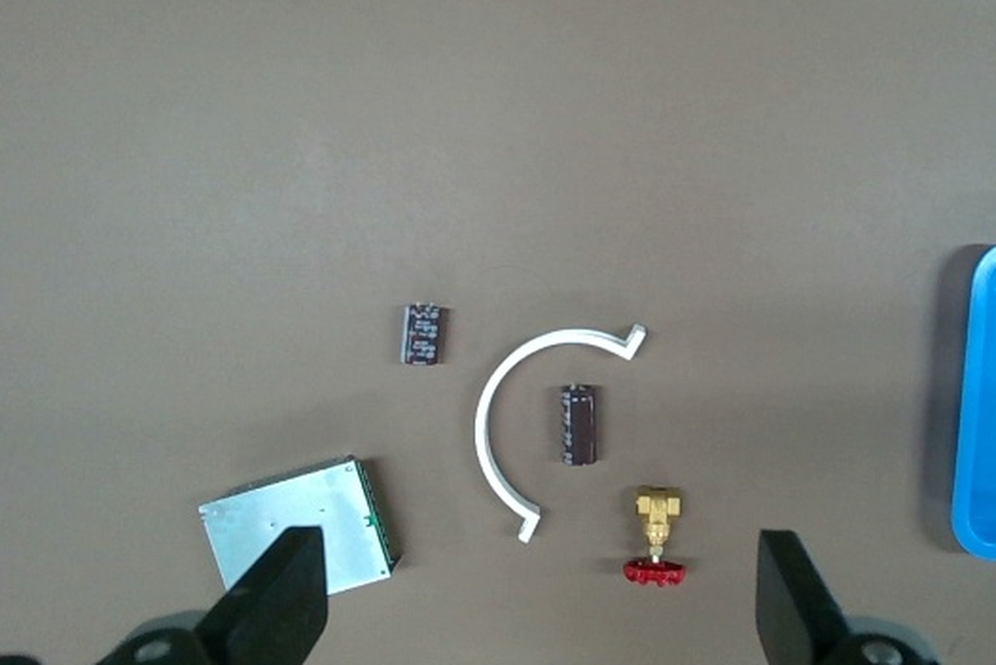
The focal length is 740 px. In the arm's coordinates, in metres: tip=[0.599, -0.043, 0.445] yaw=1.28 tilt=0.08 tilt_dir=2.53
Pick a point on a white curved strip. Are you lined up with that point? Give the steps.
White curved strip: pixel (625, 349)
Going straight down, the gripper lands at: (562, 361)
Gap right in the picture ≈ 0.051 m
Gap up in the picture ≈ 0.011 m
Picture right, in the arm's axes = (cos(yaw), sin(yaw)) = (cos(1.28), sin(1.28)) = (0.287, 0.958)
Picture up, in the arm's axes = (-sin(yaw), cos(yaw)) = (-0.958, 0.287)
Move = gap right × picture right + gap up × picture up = 0.051 × (0.287, 0.958) + 0.011 × (-0.958, 0.287) = (0.004, 0.052) m
Target = tip + move = (0.599, -0.043) + (0.004, 0.052) = (0.603, 0.009) m
Length of the move = √(0.004² + 0.052²) = 0.052 m
Lined up (within 0.02 m)? 0.052 ≥ 0.02, so no
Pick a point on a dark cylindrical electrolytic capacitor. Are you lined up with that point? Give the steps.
Dark cylindrical electrolytic capacitor: pixel (578, 398)
Going straight down, the gripper lands at: (562, 361)
Gap right in the picture ≈ 0.012 m
Gap up in the picture ≈ -0.029 m
Picture right, in the arm's axes = (cos(yaw), sin(yaw)) = (cos(1.28), sin(1.28)) = (0.287, 0.958)
Picture up, in the arm's axes = (-sin(yaw), cos(yaw)) = (-0.958, 0.287)
Move = gap right × picture right + gap up × picture up = 0.012 × (0.287, 0.958) + (-0.029) × (-0.958, 0.287) = (0.031, 0.003) m
Target = tip + move = (0.599, -0.043) + (0.031, 0.003) = (0.630, -0.040) m
Length of the move = √(0.031² + 0.003²) = 0.031 m
Lined up (within 0.02 m)? 0.031 ≥ 0.02, so no
